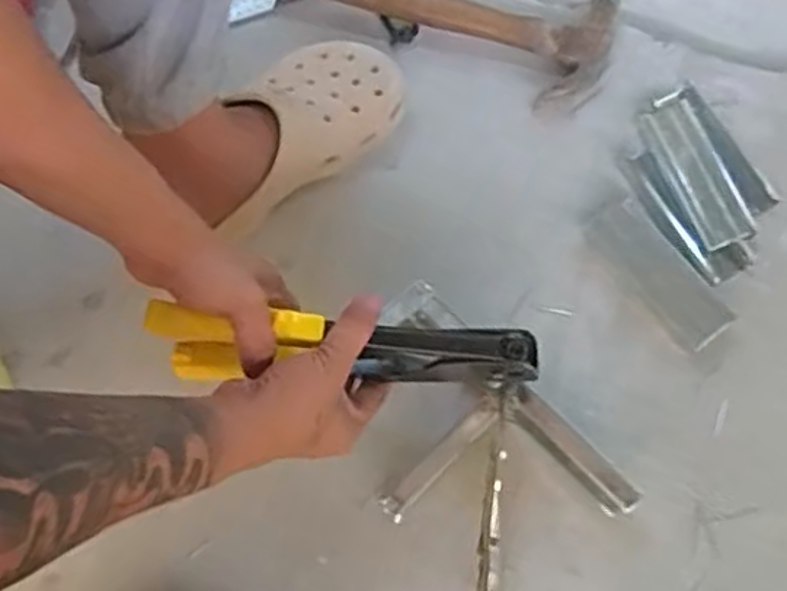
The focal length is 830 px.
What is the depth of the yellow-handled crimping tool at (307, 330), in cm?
55.0
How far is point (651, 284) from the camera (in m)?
0.70
